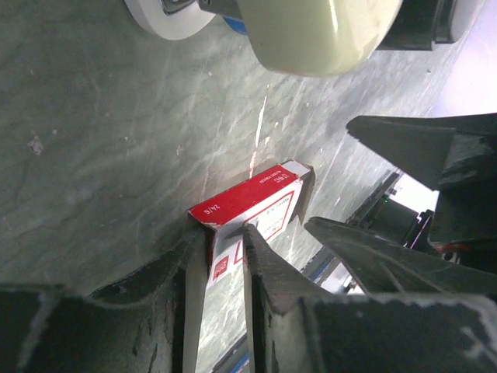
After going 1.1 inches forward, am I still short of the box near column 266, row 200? nope
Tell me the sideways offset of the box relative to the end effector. 0.8 inches to the right
